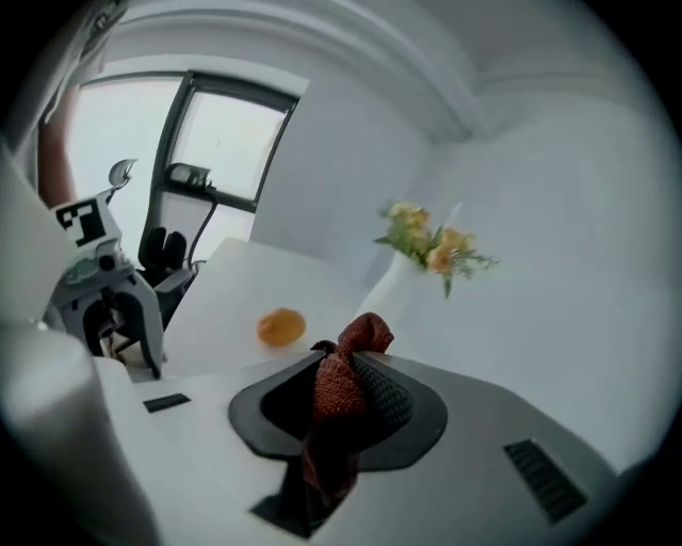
depth from camera for the surface at 208,270
(in centimetres) Answer: That's 36.9 centimeters.
does the surface at 333,322 sit further than 20 centimeters away from the lens Answer: Yes
please estimate depth for the surface at 367,250
(in centimetres) Answer: The camera is 136.9 centimeters from the surface at 367,250.
Tell me whether the surface at 236,171 is closer to the camera than the surface at 245,372. Answer: No
is the surface at 400,262 more distant from the lens than the surface at 454,343 Answer: No
